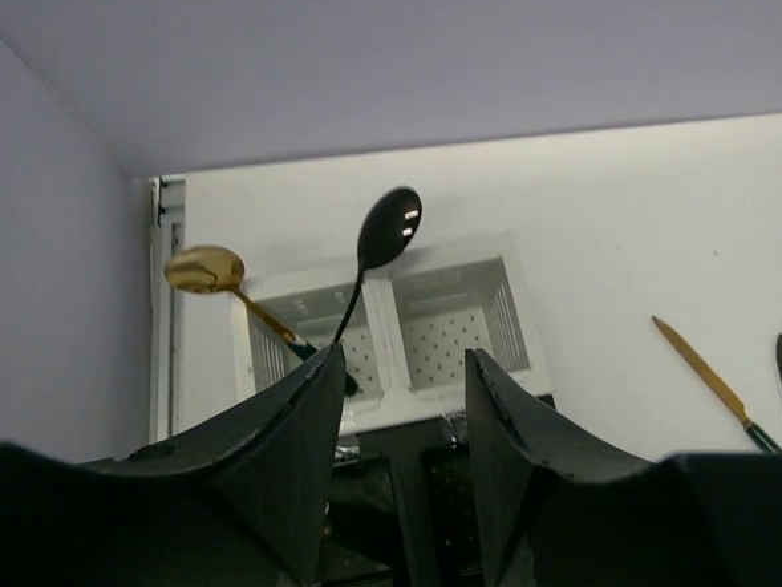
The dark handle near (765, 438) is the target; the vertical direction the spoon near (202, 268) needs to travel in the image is down.
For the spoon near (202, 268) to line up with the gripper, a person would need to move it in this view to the right.
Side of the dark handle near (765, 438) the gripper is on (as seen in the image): left
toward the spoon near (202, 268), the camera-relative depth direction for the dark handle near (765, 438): closer
